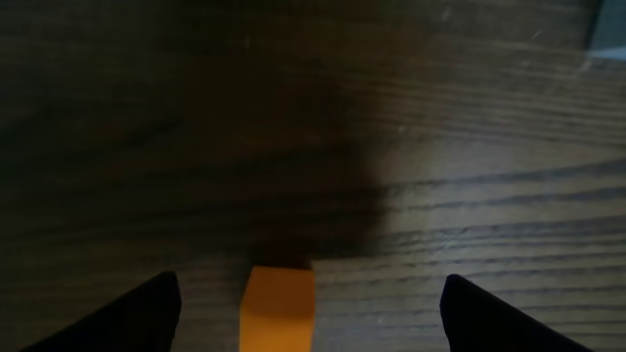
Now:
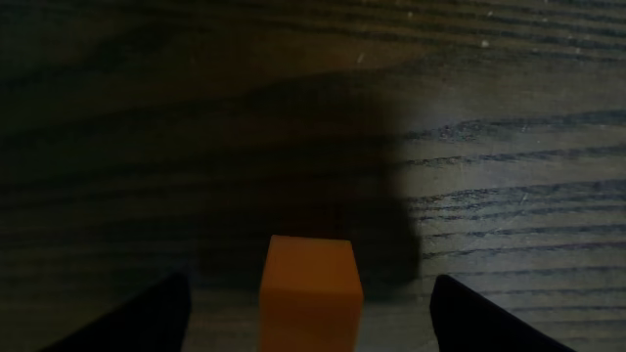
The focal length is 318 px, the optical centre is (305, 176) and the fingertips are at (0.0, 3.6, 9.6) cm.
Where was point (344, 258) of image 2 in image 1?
[306, 286]
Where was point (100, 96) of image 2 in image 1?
[127, 166]
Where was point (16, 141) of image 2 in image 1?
[63, 196]
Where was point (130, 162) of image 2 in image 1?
[146, 211]
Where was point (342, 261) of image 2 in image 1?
[304, 289]
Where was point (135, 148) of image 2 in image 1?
[151, 201]
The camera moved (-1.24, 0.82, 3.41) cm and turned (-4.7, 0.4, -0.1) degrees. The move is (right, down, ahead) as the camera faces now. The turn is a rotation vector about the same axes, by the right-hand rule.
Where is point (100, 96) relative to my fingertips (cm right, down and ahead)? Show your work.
In image 1: (127, 166)
Lens distortion: small
Corrected for the turn = (127, 166) rotated by (4.7, -0.4, 0.1) degrees = (123, 139)
Parallax in y = 139 - 96 = 43 px
Pixels from centre = 139 - 176 = -37 px
Depth = (focal length * move down - pixels from centre * move ahead) / parallax = (318 * 0.82 - (-37) * 3.41) / 43 = (260.76 - (-126.17)) / 43 = 386.93 / 43 = 9.0 cm
Right of the camera = (x - centre x) * depth / focal length = (100 - 305) * 9.0 / 318 = -5.8 cm
Down from the camera = (y - centre y) * depth / focal length = (96 - 176) * 9.0 / 318 = -2.3 cm
From the fingertips = (right, down, depth) - fingertips = (-5.8, -2.3, 9.0) - (0.0, 3.6, 9.6) = (-5.8, -5.9, -0.6) cm
Between the fingers? no
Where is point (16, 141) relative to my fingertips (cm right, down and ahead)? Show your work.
In image 1: (63, 196)
Lens distortion: small
Corrected for the turn = (63, 196) rotated by (4.7, -0.4, 0.1) degrees = (60, 169)
Parallax in x = 60 - 16 = 44 px
Pixels from centre = 60 - 305 = -245 px
Depth = (focal length * move right - pixels from centre * move ahead) / parallax = (318 * (-1.24) - (-245) * 3.41) / 44 = (-394.32 - (-835.45)) / 44 = 441.13 / 44 = 10.0 cm
Right of the camera = (x - centre x) * depth / focal length = (16 - 305) * 10.0 / 318 = -9.1 cm
Down from the camera = (y - centre y) * depth / focal length = (141 - 176) * 10.0 / 318 = -1.1 cm
From the fingertips = (right, down, depth) - fingertips = (-9.1, -1.1, 10.0) - (0.0, 3.6, 9.6) = (-9.1, -4.7, 0.4) cm
Between the fingers? no
